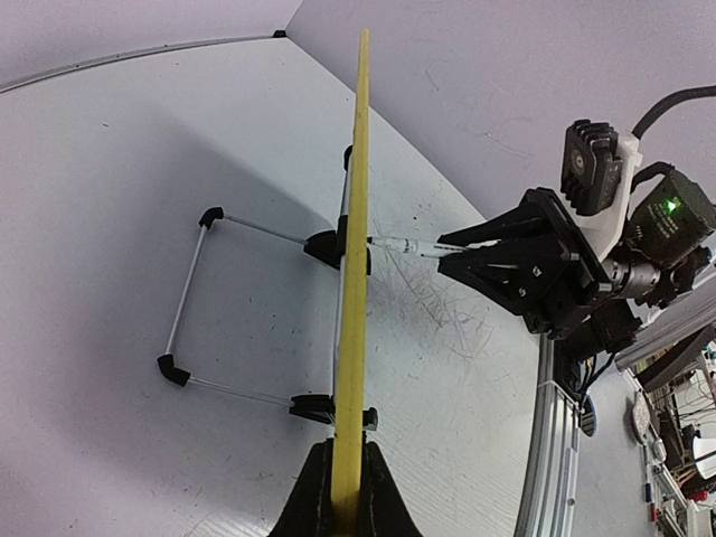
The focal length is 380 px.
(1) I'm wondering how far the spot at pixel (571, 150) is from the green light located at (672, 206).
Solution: Straight line: 0.095 m.
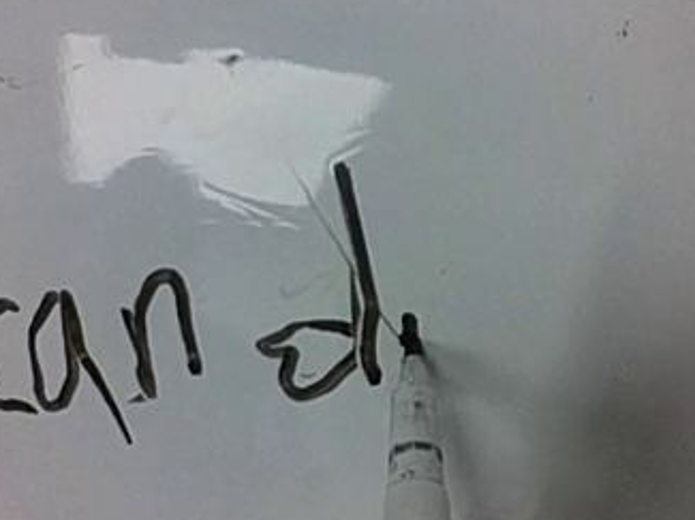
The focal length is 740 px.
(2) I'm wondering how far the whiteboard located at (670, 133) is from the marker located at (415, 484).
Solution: Straight line: 0.070 m.
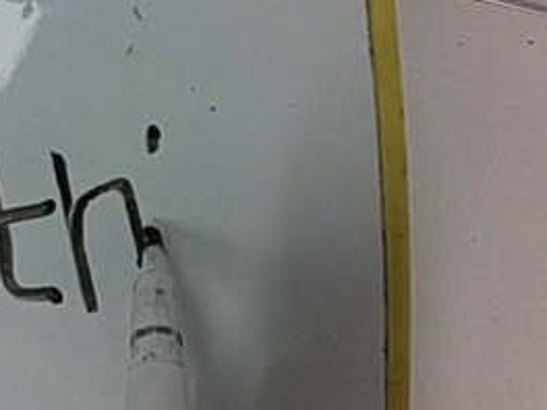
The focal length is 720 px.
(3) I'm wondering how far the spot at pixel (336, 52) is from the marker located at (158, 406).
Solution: Straight line: 0.070 m.
